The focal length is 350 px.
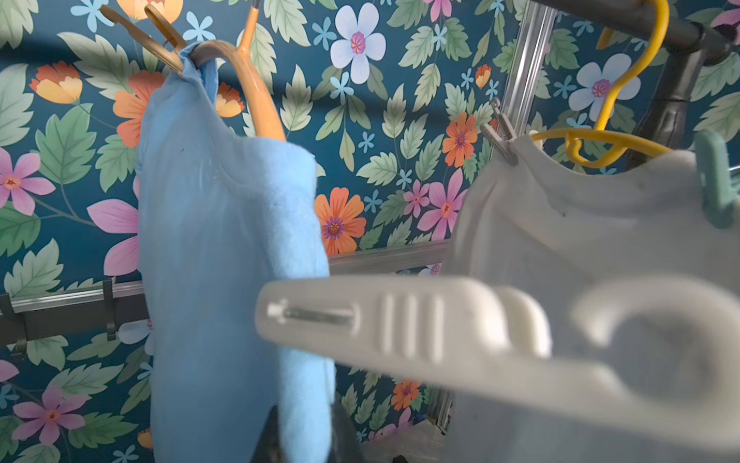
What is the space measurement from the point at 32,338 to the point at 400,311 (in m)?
0.41

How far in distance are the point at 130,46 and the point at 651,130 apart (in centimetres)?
47.5

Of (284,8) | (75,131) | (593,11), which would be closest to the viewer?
(593,11)

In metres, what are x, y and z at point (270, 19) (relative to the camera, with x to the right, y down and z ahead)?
(-0.107, -0.212, 0.354)

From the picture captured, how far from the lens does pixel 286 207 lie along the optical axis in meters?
0.10

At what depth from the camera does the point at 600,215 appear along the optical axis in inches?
11.14

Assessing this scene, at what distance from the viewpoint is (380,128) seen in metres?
0.50

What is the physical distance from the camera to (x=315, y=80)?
16.13 inches

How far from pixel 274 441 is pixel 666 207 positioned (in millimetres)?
269

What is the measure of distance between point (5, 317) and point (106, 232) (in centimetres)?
11.0

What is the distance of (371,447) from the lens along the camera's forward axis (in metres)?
0.73

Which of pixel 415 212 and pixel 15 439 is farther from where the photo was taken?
pixel 415 212

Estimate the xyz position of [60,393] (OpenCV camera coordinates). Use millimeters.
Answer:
(-358, 177, 352)

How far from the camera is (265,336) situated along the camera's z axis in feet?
0.26

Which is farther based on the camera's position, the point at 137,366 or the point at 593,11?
the point at 137,366

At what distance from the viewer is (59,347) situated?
0.34 m

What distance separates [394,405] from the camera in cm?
77.8
